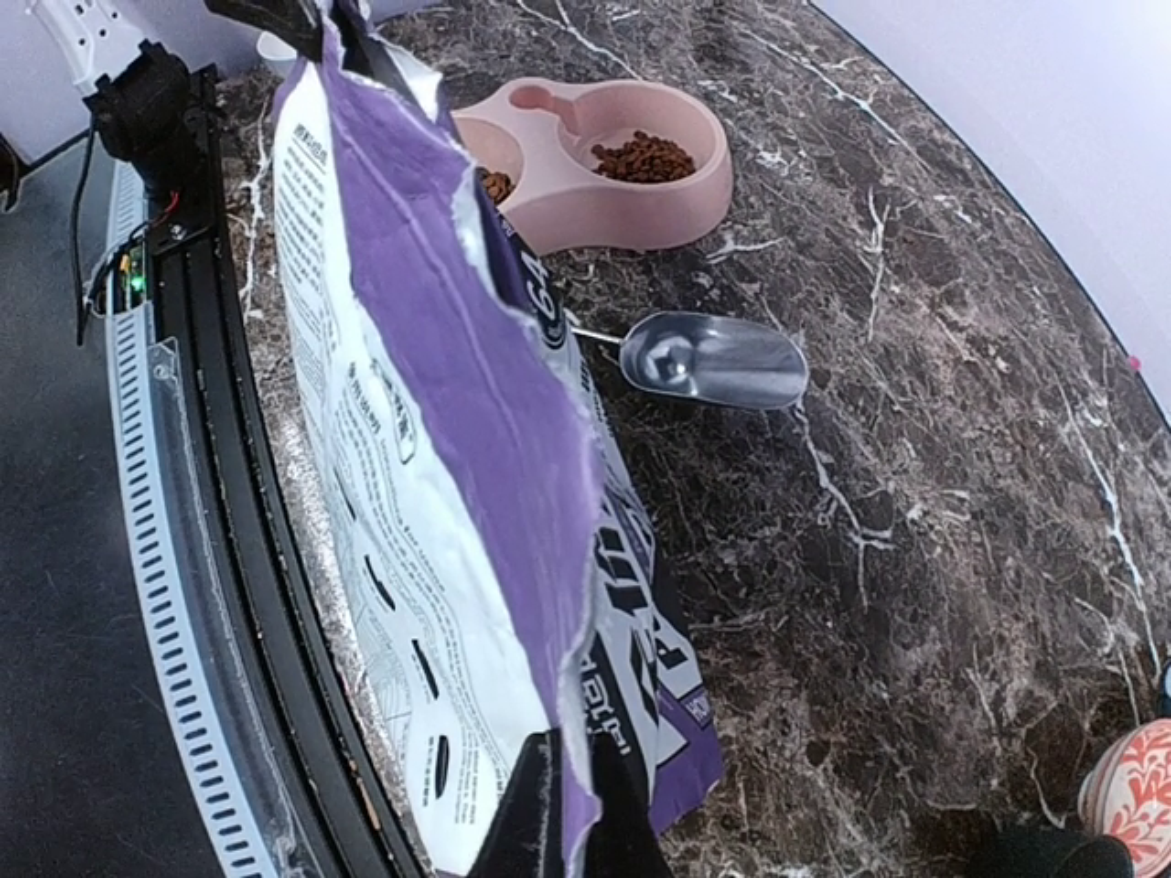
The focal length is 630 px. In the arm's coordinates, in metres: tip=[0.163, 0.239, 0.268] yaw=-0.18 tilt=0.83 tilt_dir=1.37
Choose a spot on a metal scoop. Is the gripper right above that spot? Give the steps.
Metal scoop: at (721, 361)
Where the gripper would land: (559, 705)
Gap right in the picture ≈ 0.095 m
Gap up in the picture ≈ 0.192 m
Picture right, in the arm's axes = (cos(yaw), sin(yaw)) = (cos(-0.18), sin(-0.18)) = (0.984, -0.179)
Picture up, in the arm's axes = (-sin(yaw), cos(yaw)) = (0.179, 0.984)
Move = gap right × picture right + gap up × picture up = 0.095 × (0.984, -0.179) + 0.192 × (0.179, 0.984) = (0.128, 0.172) m
New position = tip + move = (0.163, 0.239) + (0.128, 0.172) = (0.291, 0.411) m
Length of the move = √(0.128² + 0.172²) = 0.214 m
Lined up (within 0.02 m)? 0.214 ≥ 0.02, so no
